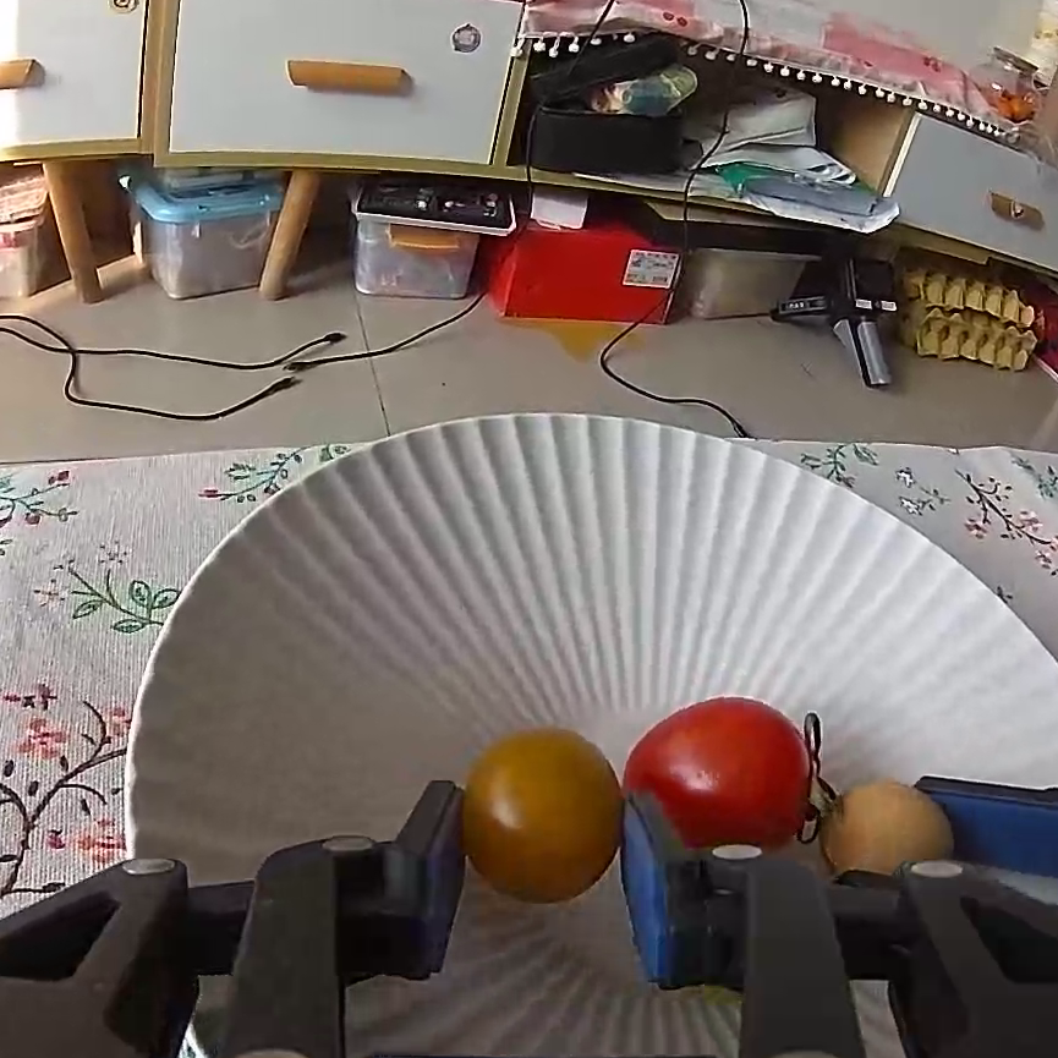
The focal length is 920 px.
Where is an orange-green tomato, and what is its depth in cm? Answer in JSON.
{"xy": [543, 798], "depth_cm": 14.3}
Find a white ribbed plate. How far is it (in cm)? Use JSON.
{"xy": [455, 587], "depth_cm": 20.3}
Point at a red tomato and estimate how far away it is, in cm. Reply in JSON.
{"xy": [727, 769], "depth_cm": 16.8}
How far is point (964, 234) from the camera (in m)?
1.15
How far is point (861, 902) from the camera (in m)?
0.09
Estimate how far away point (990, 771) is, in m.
0.20
